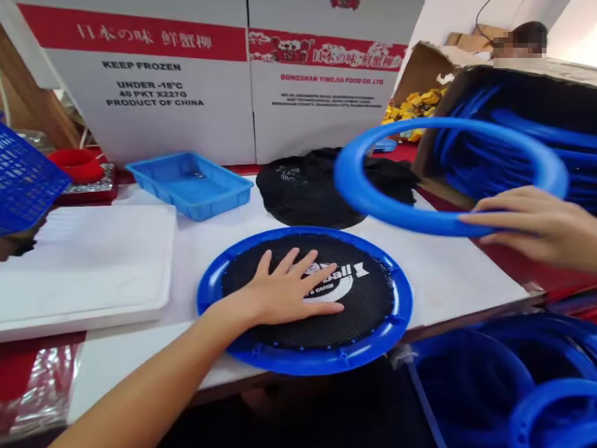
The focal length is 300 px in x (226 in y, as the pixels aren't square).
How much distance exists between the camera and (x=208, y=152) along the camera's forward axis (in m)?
0.670

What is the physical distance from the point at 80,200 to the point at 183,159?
0.556 metres

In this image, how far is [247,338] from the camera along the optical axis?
360 millimetres

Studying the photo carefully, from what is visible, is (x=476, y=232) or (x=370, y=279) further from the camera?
(x=370, y=279)

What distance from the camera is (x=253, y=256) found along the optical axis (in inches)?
18.45

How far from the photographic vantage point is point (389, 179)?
63.1 centimetres

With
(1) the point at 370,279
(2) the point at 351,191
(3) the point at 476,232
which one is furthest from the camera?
(1) the point at 370,279

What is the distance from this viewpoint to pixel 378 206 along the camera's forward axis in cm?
35.8

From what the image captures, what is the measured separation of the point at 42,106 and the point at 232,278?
0.501 metres

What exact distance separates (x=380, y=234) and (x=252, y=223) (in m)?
0.237

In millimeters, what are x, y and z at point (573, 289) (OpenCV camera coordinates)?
(497, 158, 485)

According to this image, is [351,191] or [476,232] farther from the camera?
[351,191]

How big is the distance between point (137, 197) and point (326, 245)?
0.371 meters

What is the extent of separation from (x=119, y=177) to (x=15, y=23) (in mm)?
311

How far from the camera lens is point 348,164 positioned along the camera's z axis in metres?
0.416

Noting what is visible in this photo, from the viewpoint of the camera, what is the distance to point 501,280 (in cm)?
47.6

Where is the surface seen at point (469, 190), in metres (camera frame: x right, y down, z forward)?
(0.397, -0.102, 0.651)

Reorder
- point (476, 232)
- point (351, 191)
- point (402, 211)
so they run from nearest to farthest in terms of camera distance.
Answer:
point (476, 232)
point (402, 211)
point (351, 191)

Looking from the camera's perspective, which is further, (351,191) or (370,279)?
(370,279)

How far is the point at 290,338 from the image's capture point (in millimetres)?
363

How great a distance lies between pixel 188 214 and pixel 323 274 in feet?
0.907

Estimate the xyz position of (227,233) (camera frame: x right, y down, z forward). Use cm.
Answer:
(-12.0, 2.1, 54.6)

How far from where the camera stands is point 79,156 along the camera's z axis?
0.596m
